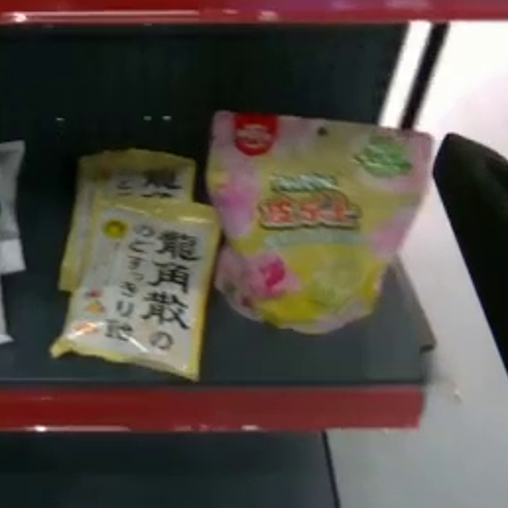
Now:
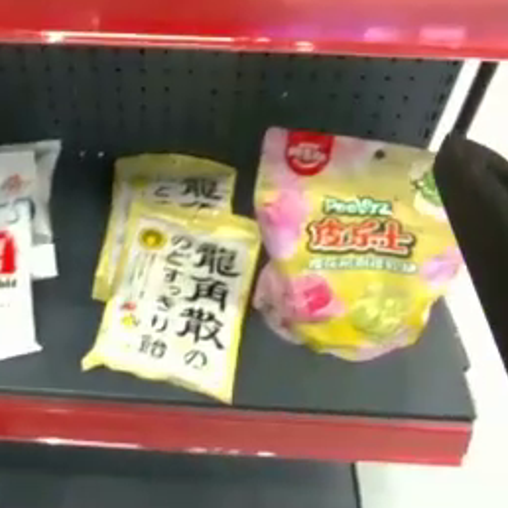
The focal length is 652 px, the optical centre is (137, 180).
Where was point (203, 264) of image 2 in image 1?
[166, 251]
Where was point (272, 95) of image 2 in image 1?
[225, 86]
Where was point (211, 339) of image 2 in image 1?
[175, 320]
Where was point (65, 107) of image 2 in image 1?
[25, 108]
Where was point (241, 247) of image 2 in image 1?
[201, 232]
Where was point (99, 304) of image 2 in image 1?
[66, 294]
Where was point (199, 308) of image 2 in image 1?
[163, 291]
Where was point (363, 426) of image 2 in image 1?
[325, 395]
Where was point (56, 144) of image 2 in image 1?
[20, 145]
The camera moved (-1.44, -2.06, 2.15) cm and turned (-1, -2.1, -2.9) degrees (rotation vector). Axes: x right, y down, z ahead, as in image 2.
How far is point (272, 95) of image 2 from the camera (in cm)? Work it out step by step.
In image 1: (225, 86)
Lens distortion: small
Corrected for the turn = (225, 86) rotated by (1, 2.1, 2.9) degrees = (255, 79)
Disparity in x = 255 − 272 = -17 px
Pixels from centre = 255 − 137 = 118 px
Depth = (focal length × move right − pixels from centre × move ahead) ÷ disparity = (652 × (-1.44) − 118 × 2.15) ÷ (-17) = (-938.88 − 253.7) ÷ (-17) = -1192.58 ÷ (-17) = 70.2 cm
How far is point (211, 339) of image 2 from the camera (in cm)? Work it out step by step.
In image 1: (175, 320)
Lens distortion: small
Corrected for the turn = (175, 320) rotated by (1, 2.1, 2.9) degrees = (192, 311)
Disparity in y = 311 − 339 = -28 px
Pixels from centre = 311 − 180 = 131 px
Depth = (focal length × move down − pixels from centre × move ahead) ÷ disparity = (652 × (-2.06) − 131 × 2.15) ÷ (-28) = (-1343.12 − 281.65) ÷ (-28) = -1624.77 ÷ (-28) = 58.0 cm
